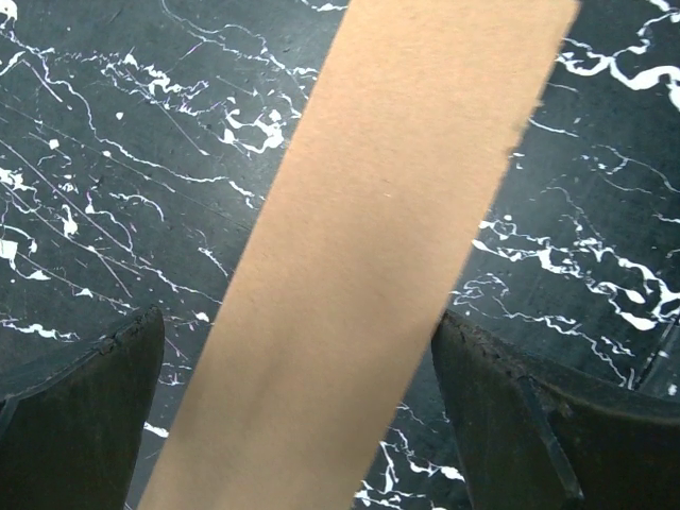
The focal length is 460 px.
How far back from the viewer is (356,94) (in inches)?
5.21

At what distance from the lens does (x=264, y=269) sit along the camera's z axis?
13.5cm

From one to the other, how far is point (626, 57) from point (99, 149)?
361mm

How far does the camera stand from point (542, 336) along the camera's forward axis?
0.340 metres

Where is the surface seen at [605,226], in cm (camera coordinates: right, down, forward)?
(18.5, -2.0, 33.5)

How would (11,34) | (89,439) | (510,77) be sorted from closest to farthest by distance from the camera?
(89,439)
(510,77)
(11,34)

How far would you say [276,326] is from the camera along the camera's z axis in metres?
0.136

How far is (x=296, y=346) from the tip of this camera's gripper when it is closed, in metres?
0.015

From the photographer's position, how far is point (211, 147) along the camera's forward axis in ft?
0.996

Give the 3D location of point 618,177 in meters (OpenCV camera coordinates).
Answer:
(0.193, -0.053, 0.333)

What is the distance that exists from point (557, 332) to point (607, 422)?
30.2 centimetres

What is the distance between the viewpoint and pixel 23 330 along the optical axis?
0.304 m

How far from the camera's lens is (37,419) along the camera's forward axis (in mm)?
73

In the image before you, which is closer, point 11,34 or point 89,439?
point 89,439

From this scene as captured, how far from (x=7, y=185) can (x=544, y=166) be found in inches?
14.44

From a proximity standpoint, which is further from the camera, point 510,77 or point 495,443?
point 510,77

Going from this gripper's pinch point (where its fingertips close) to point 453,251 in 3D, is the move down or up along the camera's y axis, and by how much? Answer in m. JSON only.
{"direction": "up", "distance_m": 0.020}

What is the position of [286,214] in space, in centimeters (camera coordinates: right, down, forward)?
(-1.6, -1.2, 13.4)

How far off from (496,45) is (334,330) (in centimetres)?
9.4

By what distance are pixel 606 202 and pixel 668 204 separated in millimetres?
45

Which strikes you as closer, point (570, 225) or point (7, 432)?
point (7, 432)

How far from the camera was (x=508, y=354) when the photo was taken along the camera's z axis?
0.339ft

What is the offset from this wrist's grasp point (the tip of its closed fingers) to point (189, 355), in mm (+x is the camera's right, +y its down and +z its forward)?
(-92, 52, 168)

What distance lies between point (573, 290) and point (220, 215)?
0.254 metres

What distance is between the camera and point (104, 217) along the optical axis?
301 millimetres

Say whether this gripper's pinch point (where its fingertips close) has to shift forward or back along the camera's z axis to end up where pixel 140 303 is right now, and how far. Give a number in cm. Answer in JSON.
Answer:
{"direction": "forward", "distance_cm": 16.1}

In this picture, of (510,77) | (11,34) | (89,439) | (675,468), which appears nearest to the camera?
(675,468)
